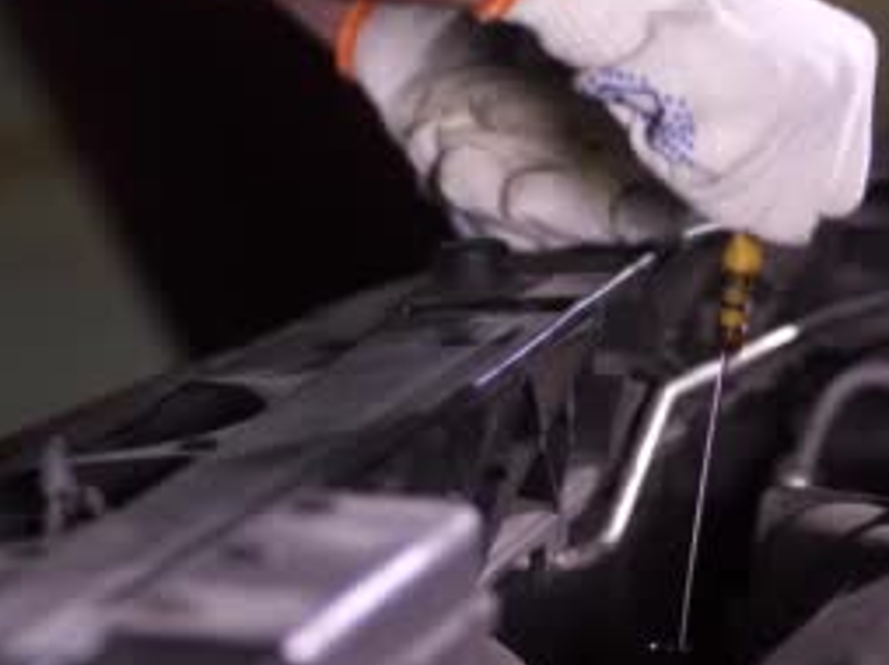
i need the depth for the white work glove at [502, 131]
Approximately 4.4 feet.
